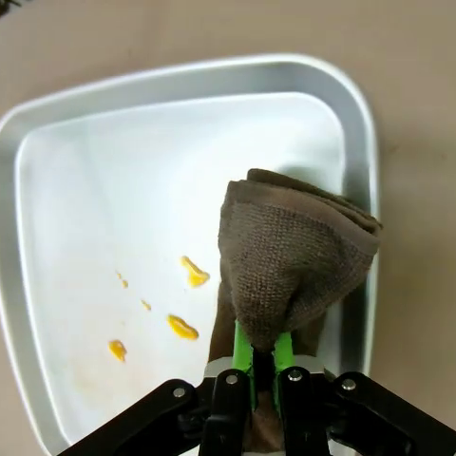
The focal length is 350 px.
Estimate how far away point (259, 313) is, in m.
0.119
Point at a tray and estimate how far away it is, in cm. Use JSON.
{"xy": [109, 173], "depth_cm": 23.3}
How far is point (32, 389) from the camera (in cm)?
26.2
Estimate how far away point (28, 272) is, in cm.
26.1
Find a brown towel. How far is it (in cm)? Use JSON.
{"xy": [297, 246], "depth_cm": 11.5}
